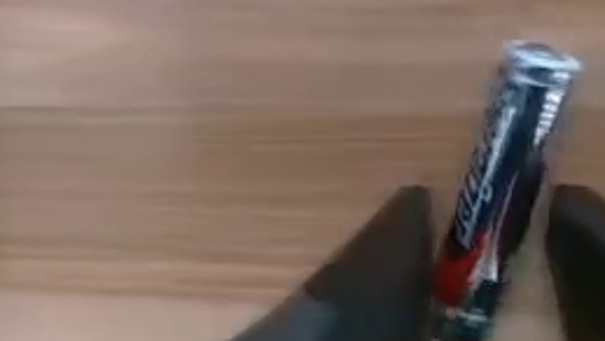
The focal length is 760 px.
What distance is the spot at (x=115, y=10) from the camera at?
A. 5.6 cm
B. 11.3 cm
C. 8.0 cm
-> B. 11.3 cm
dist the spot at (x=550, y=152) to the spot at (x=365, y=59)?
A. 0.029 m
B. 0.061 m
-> A. 0.029 m
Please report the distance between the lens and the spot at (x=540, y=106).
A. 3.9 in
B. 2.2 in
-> A. 3.9 in
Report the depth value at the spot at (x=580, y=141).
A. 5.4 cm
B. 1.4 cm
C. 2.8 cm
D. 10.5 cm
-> D. 10.5 cm
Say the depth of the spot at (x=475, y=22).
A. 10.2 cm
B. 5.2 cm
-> A. 10.2 cm
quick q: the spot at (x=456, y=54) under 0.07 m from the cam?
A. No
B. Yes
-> A. No
